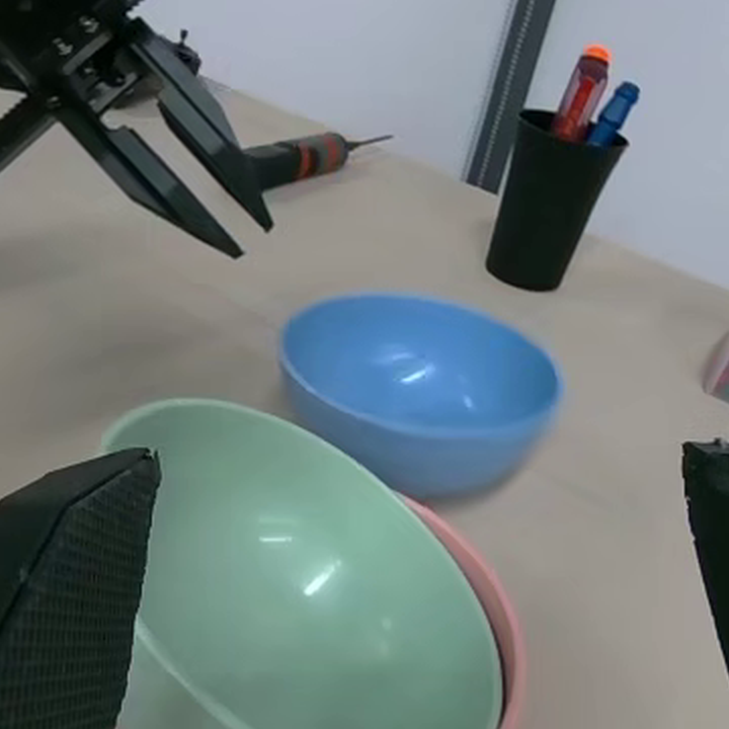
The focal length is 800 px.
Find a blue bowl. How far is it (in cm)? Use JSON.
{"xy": [422, 393], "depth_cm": 42.0}
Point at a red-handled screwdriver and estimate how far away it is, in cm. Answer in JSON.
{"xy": [310, 152], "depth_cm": 70.4}
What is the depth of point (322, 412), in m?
0.331
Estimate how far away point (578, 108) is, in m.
0.552
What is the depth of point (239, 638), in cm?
27.2
